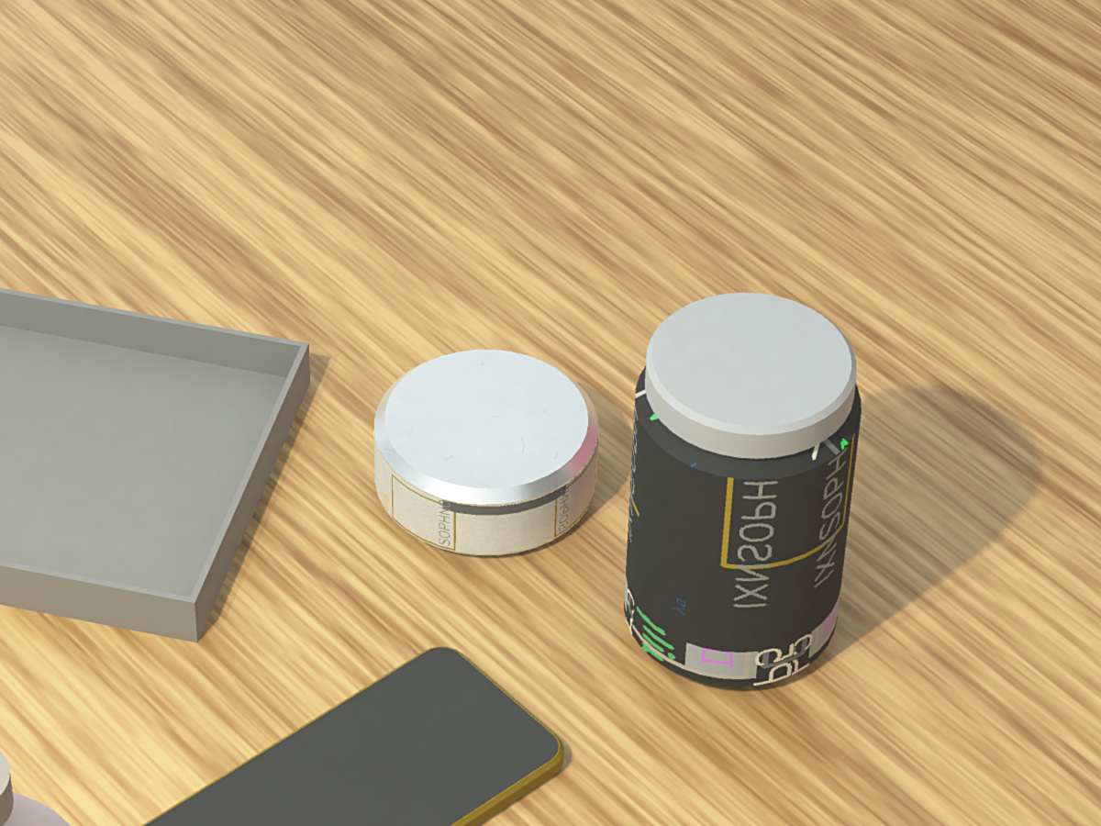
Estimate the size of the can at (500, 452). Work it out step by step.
True size ≈ 8.4 cm
Edge pixels: (374, 452), (597, 452)
Apparent size = 597 − 374 = 223 px
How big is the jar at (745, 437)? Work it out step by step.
True size ≈ 14.4 cm
Edge pixels: (732, 686), (754, 293)
Apparent size = √((754 − 732)² + (686 − 293)²) = 394 px
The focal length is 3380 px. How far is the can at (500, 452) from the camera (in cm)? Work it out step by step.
Depth = focal length × true size / apparent size = 3380 × 8.4 / 223 = 127.3 cm
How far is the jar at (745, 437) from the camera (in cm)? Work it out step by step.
Depth = focal length × true size / apparent size = 3380 × 14.4 / 394 = 123.5 cm
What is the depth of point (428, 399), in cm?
128.4
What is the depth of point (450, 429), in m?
1.273
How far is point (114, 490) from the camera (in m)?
1.290
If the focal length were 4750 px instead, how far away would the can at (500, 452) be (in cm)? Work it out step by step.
Depth = focal length × true size / apparent size = 4750 × 8.4 / 223 = 178.9 cm
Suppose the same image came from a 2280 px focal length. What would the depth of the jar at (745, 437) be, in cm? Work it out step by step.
Depth = focal length × true size / apparent size = 2280 × 14.4 / 394 = 83.3 cm
